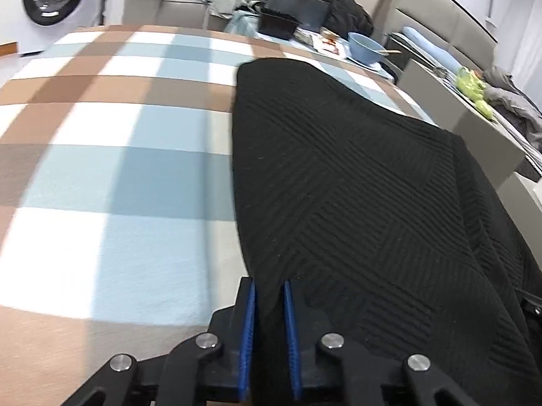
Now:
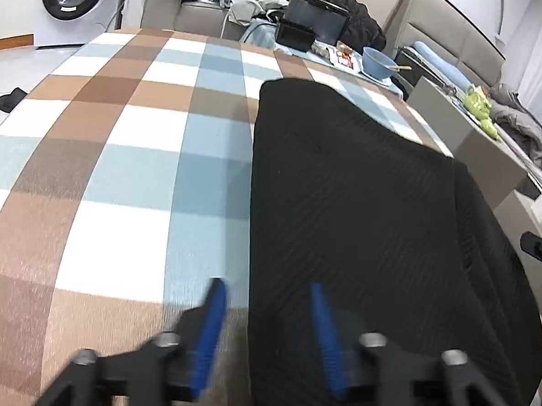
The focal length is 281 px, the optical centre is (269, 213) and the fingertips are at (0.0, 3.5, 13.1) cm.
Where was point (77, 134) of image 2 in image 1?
[25, 137]
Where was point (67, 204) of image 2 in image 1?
[6, 212]
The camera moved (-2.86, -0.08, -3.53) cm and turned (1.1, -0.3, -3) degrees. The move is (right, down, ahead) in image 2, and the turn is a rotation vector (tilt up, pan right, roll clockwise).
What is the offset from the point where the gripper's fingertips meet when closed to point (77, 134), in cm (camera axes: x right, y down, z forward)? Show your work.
Match in image 1: (25, 137)
Lens distortion: too large to triangulate
Estimated depth: about 19.6 cm
Right of the camera: about -16.8 cm
Down from the camera: about -7.0 cm
Offset = (right, down, depth) - fingertips = (-16.8, -7.0, 19.6) - (0.0, 3.5, 13.1) = (-16.8, -10.5, 6.5) cm
Between the fingers? no
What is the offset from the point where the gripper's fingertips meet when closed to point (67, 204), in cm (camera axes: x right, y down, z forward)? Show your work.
Match in image 1: (6, 212)
Lens distortion: too large to triangulate
Estimated depth: about 15.5 cm
Right of the camera: about -13.7 cm
Down from the camera: about -0.6 cm
Offset = (right, down, depth) - fingertips = (-13.7, -0.6, 15.5) - (0.0, 3.5, 13.1) = (-13.7, -4.1, 2.4) cm
Between the fingers? no
